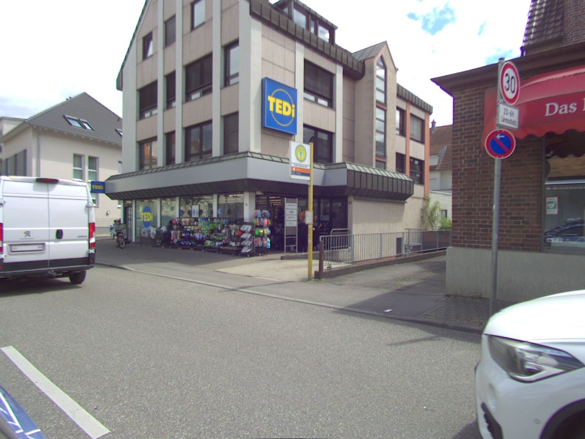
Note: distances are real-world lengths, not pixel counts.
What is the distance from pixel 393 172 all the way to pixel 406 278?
1139cm

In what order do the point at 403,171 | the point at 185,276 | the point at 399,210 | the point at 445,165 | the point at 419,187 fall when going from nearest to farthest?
the point at 185,276 → the point at 399,210 → the point at 403,171 → the point at 419,187 → the point at 445,165

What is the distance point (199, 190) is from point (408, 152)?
53.4 ft

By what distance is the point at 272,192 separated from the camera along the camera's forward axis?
1493 centimetres

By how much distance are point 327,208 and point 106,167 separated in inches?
886

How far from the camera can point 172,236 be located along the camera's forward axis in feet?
59.1

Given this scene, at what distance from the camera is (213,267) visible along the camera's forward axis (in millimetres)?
12345

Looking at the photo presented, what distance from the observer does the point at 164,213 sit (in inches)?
768

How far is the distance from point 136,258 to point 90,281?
674 centimetres

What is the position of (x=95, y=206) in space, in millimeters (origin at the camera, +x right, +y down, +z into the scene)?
(-4499, -292, 8354)

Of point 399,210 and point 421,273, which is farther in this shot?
point 399,210

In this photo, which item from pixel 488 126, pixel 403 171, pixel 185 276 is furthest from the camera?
pixel 403 171

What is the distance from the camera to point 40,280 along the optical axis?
7717mm

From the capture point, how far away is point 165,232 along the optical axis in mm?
18108

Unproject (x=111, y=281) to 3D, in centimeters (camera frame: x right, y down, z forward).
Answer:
(-496, 165, 1001)

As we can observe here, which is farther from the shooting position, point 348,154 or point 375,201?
point 348,154

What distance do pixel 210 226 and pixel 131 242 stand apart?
29.4 ft

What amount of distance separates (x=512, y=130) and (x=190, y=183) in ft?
43.3

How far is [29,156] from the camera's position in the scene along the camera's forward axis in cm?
2736

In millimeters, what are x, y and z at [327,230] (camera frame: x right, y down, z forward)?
(1723, 519, 17948)

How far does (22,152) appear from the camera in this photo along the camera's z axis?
1142 inches

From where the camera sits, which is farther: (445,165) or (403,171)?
(445,165)

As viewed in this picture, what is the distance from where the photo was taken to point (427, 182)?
28434 mm
